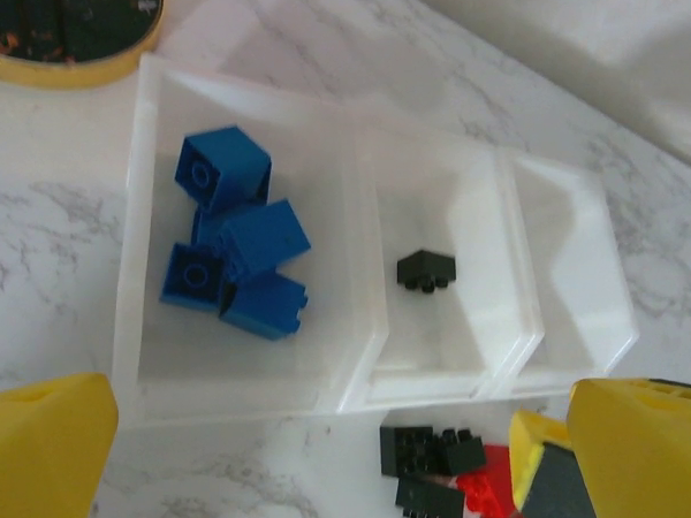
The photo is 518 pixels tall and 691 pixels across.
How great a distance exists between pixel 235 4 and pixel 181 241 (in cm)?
21.1

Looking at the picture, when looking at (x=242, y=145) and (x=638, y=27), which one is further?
(x=638, y=27)

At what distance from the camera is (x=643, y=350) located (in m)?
0.48

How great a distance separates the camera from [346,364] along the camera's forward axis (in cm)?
24.6

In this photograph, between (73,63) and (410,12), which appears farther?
(410,12)

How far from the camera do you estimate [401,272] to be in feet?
1.14

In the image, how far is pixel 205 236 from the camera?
0.26 metres

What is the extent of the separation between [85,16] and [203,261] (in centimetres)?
17.3

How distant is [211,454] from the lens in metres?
0.26

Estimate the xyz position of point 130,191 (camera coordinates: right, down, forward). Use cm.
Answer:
(-9.7, -3.1, 20.2)

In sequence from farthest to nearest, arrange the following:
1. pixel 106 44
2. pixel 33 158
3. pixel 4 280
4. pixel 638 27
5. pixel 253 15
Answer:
1. pixel 638 27
2. pixel 253 15
3. pixel 106 44
4. pixel 33 158
5. pixel 4 280

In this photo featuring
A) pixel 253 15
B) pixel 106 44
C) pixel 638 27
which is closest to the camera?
pixel 106 44

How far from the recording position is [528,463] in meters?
0.18

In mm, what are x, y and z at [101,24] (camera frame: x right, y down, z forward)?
(-154, -148, 279)

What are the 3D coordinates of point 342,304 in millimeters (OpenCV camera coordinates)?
(-2, 25, 248)

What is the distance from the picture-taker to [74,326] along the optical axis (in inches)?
9.52

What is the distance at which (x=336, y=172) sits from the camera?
268mm

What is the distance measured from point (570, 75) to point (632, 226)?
202 mm

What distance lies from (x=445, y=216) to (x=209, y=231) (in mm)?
192

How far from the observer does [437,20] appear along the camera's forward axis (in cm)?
48.0

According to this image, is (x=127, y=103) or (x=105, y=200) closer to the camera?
(x=105, y=200)

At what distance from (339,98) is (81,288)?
0.25 m

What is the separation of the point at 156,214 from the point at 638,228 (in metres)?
0.54
